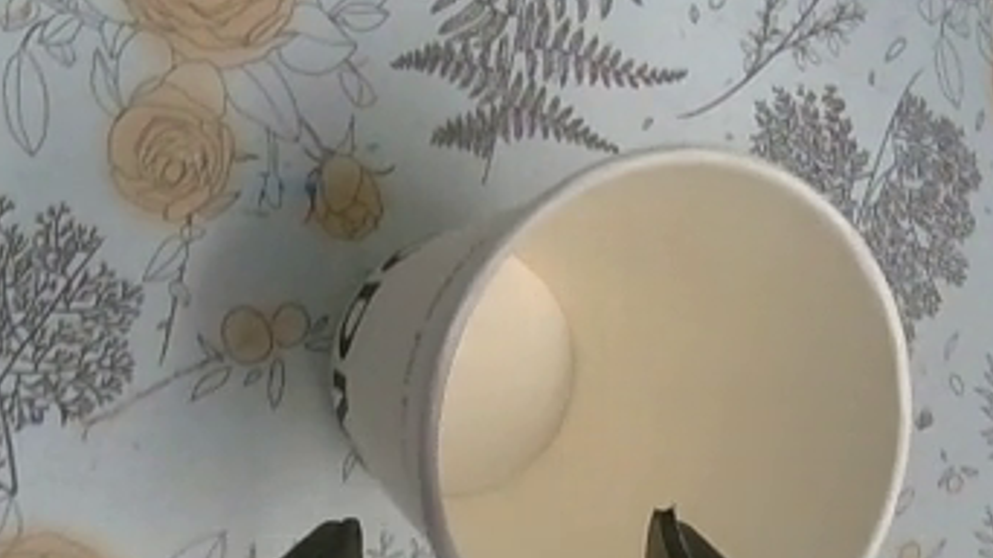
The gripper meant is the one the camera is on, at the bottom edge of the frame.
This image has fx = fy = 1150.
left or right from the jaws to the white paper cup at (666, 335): right
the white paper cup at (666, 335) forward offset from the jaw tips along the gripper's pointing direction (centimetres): 9
